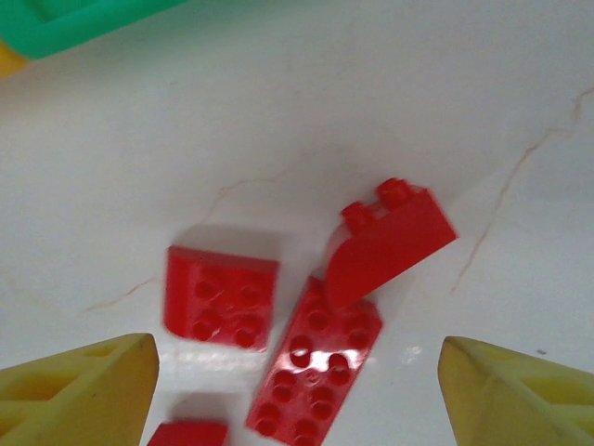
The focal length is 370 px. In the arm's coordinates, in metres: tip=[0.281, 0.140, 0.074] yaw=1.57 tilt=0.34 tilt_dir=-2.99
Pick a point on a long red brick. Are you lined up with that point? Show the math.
Long red brick: at (316, 371)
Spot straight below the gripper: (306, 301)
Gap right in the image ≈ 0.004 m
Gap up in the image ≈ -0.028 m
Image right, in the arm's axes = (cos(yaw), sin(yaw)) = (cos(1.57), sin(1.57)) = (0.001, 1.000)
Image up, in the arm's axes = (-sin(yaw), cos(yaw)) = (-1.000, 0.001)
Move = gap right · image right + gap up · image up = 0.004 · (0.001, 1.000) + (-0.028) · (-1.000, 0.001) = (0.028, 0.004) m
Target = tip + move = (0.281, 0.140) + (0.028, 0.004) = (0.309, 0.144) m
Distance to move = √(0.028² + 0.004²) = 0.028 m
Lined up (within 0.02 m)? 0.028 ≥ 0.02, so no
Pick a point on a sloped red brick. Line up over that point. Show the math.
Sloped red brick: at (390, 242)
Spot straight below the gripper: (306, 301)
Gap right in the image ≈ 0.028 m
Gap up in the image ≈ 0.024 m
Image right, in the arm's axes = (cos(yaw), sin(yaw)) = (cos(1.57), sin(1.57)) = (0.001, 1.000)
Image up, in the arm's axes = (-sin(yaw), cos(yaw)) = (-1.000, 0.001)
Move = gap right · image right + gap up · image up = 0.028 · (0.001, 1.000) + 0.024 · (-1.000, 0.001) = (-0.024, 0.028) m
Target = tip + move = (0.281, 0.140) + (-0.024, 0.028) = (0.257, 0.168) m
Distance to move = √((-0.024)² + 0.028²) = 0.037 m
Lined up already (within 0.02 m)? 0.037 ≥ 0.02, so no
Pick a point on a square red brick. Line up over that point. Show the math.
Square red brick: at (223, 298)
Spot straight below the gripper: (306, 301)
Gap right in the image ≈ -0.031 m
Gap up in the image ≈ 0.000 m
Image right, in the arm's axes = (cos(yaw), sin(yaw)) = (cos(1.57), sin(1.57)) = (0.001, 1.000)
Image up, in the arm's axes = (-sin(yaw), cos(yaw)) = (-1.000, 0.001)
Move = gap right · image right + gap up · image up = -0.031 · (0.001, 1.000) + 0.000 · (-1.000, 0.001) = (0.000, -0.031) m
Target = tip + move = (0.281, 0.140) + (0.000, -0.031) = (0.281, 0.109) m
Distance to move = √(0.000² + (-0.031)²) = 0.031 m
Lined up already (within 0.02 m)? 0.031 ≥ 0.02, so no
